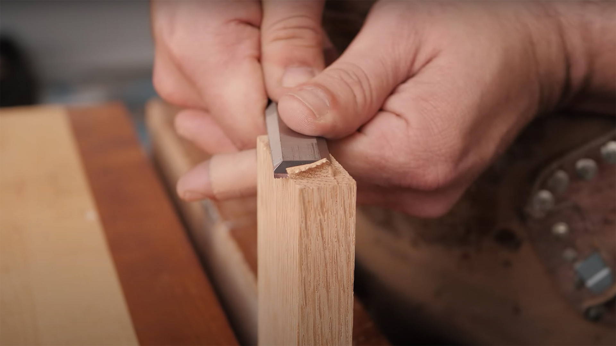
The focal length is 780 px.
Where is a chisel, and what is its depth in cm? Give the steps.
Pixel: (291, 144)
Opposite edges: (265, 121), (312, 162)
Apparent size = sqrt((312 - 265)**2 + (162 - 121)**2) = 62 px
Physical size ~ 2.1 cm
Depth = focal length * physical size / apparent size = 780 * 2.1 / 62 = 26.4 cm
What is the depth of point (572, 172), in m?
0.371
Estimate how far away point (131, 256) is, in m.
0.362
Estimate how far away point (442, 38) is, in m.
0.318
